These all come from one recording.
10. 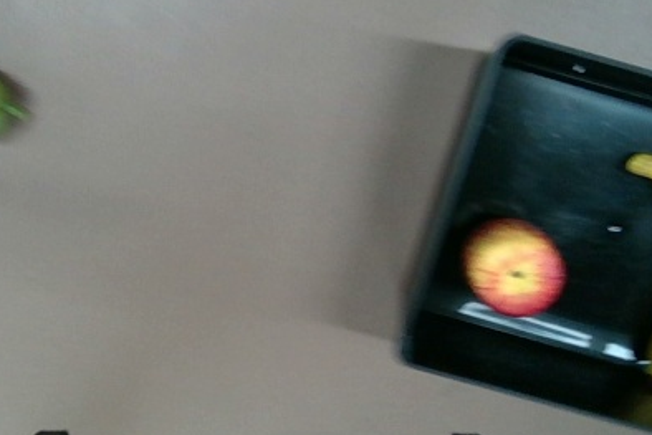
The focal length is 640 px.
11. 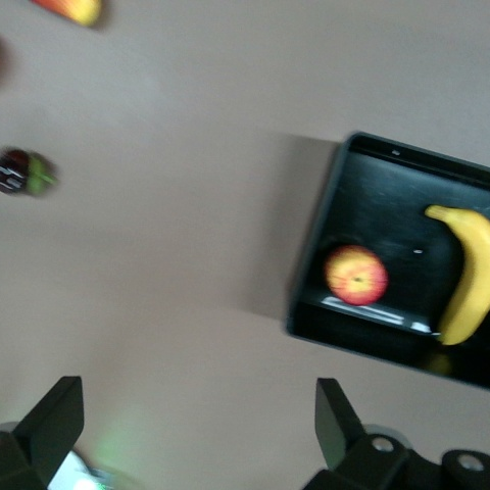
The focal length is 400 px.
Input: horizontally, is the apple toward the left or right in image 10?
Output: right
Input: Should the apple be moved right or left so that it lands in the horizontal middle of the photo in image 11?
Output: left
